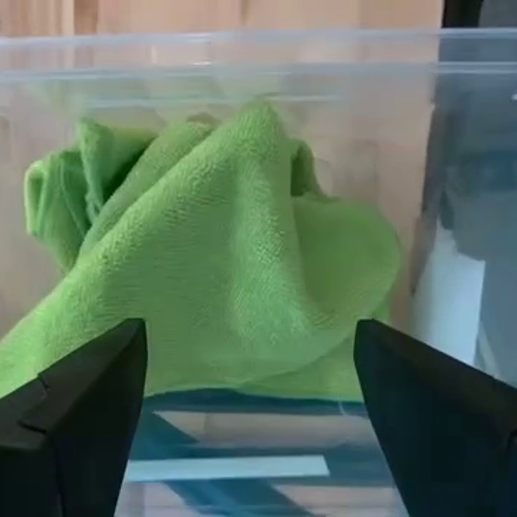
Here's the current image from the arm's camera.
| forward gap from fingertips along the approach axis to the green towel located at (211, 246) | 0.084 m |
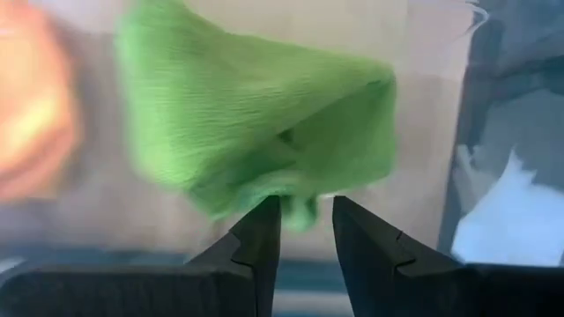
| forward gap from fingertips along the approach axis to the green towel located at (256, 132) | 0.021 m |
